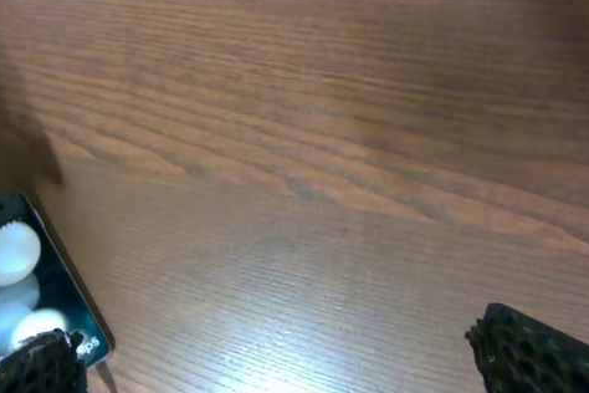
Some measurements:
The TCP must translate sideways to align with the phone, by 17.6 cm to the left.
